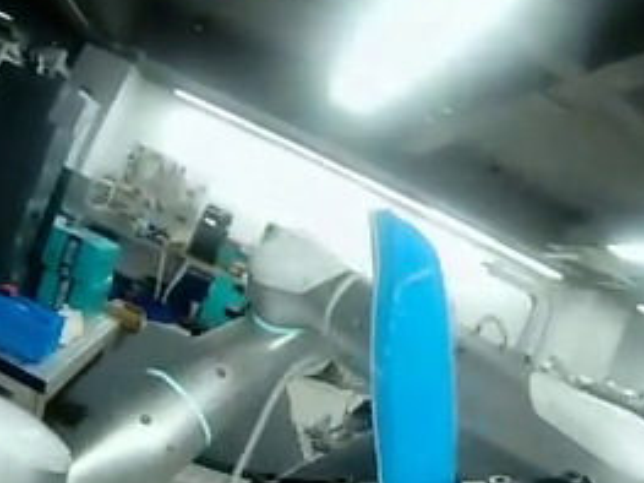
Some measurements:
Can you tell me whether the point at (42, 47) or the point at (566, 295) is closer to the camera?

point at (42, 47)

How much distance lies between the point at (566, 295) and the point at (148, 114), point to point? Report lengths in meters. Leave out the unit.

5.0

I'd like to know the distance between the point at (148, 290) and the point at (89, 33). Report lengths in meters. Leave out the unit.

2.7

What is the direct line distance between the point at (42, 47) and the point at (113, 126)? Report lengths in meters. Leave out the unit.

1.2

